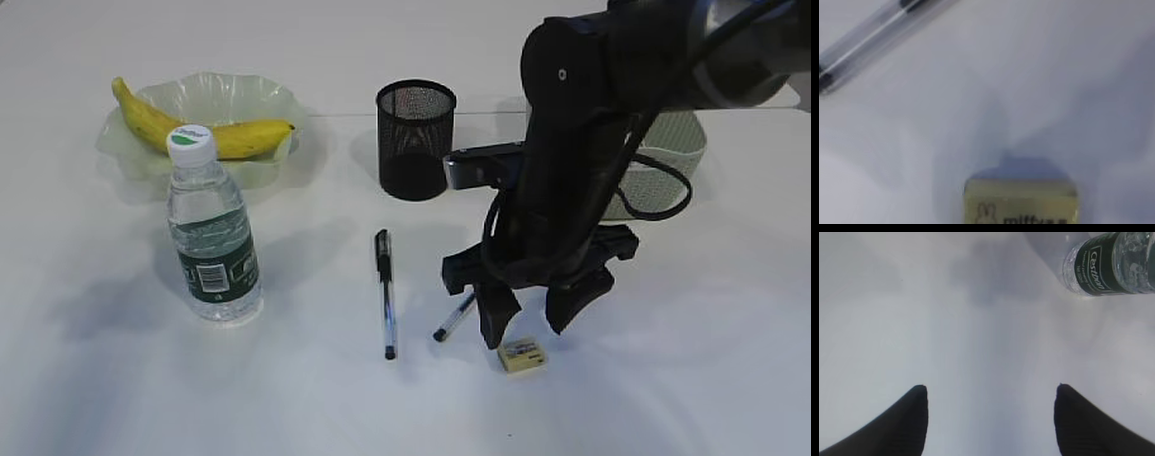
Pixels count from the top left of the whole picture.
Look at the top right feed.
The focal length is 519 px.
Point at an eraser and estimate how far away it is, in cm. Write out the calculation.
Location: (1021, 222)
Edge pixels: (963, 217), (1078, 220)
Size in pixels = sqrt((1078 - 963)^2 + (220 - 217)^2) = 115 px
True size ≈ 3.2 cm
Distance = focal length * true size / size in pixels = 519 * 3.2 / 115 = 14.4 cm
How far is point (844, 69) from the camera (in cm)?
14.3
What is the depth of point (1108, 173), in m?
0.150
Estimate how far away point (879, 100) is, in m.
0.147
